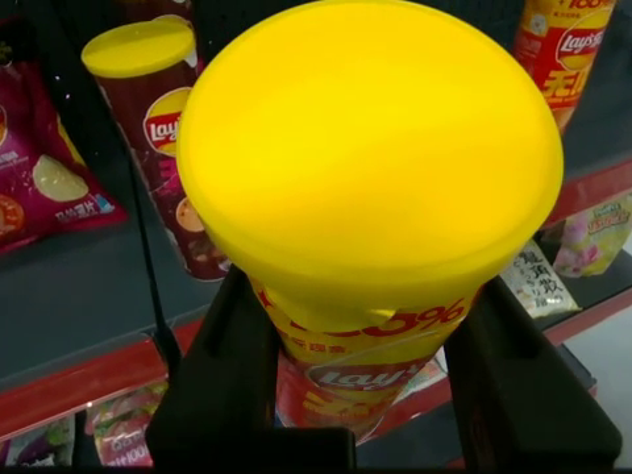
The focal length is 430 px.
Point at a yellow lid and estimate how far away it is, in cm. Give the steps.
Location: (144, 46)
Edges: (82, 60), (194, 37)
Apparent size = √((194 − 82)² + (60 − 37)²) = 114 px
Physical size ≈ 6.8 cm
Depth = focal length × physical size / apparent size = 430 × 6.8 / 114 = 25.6 cm
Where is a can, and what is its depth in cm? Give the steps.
Location: (558, 37)
Edges: (515, 40), (592, 67)
Apparent size = √((592 − 515)² + (67 − 40)²) = 82 px
Physical size ≈ 6.9 cm
Depth = focal length × physical size / apparent size = 430 × 6.9 / 82 = 36.2 cm
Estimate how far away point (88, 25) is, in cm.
45.4
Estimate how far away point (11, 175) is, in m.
0.401
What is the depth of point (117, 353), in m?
0.341
